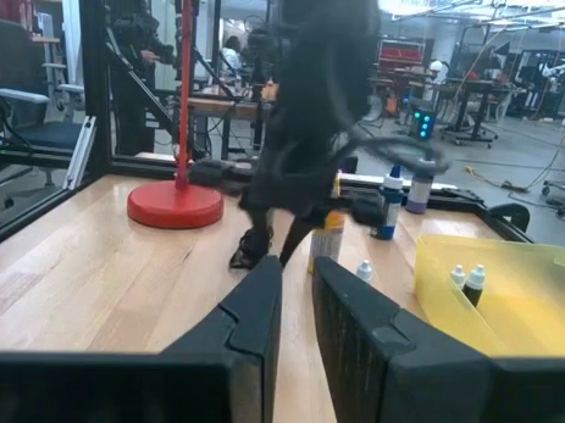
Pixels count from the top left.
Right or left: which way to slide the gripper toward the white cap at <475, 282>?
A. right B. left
A
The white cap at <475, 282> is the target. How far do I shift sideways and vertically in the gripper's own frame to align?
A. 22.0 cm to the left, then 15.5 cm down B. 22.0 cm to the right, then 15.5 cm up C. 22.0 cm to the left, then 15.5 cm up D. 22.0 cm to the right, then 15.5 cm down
D
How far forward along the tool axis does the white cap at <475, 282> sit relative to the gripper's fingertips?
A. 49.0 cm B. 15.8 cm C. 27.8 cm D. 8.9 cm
C
